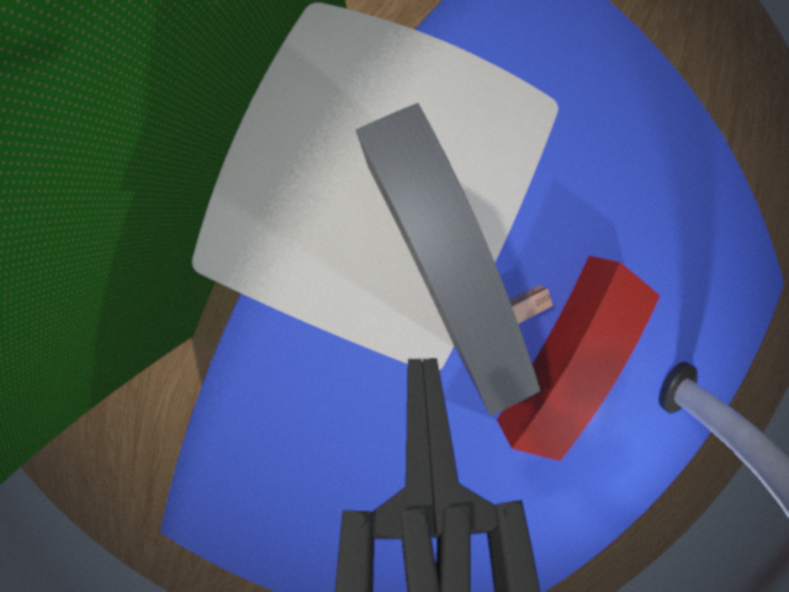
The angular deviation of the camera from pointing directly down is 13 degrees.
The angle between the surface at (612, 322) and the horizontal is 0 degrees.
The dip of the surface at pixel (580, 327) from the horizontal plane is 89 degrees.
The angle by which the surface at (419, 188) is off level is 0 degrees.
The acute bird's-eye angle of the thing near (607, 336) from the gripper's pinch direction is 64 degrees.
